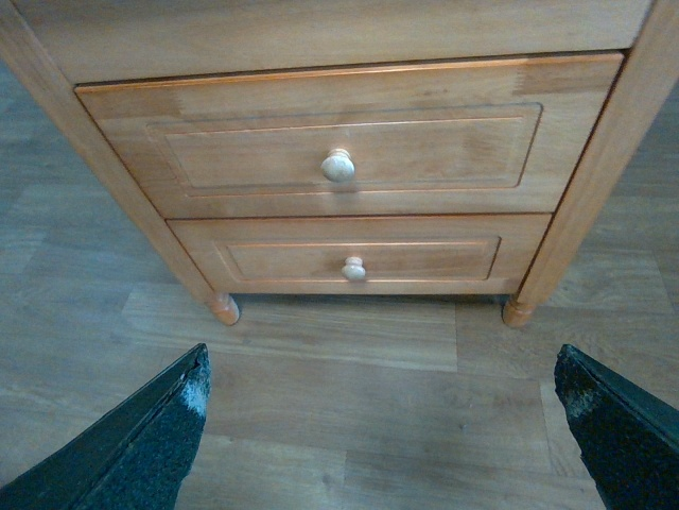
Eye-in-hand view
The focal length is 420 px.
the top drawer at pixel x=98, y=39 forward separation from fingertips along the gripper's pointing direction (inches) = 9
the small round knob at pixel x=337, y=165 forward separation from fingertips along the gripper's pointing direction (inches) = 9
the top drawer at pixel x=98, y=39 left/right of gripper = left
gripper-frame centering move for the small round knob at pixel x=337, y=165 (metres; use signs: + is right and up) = [-0.01, -0.03]
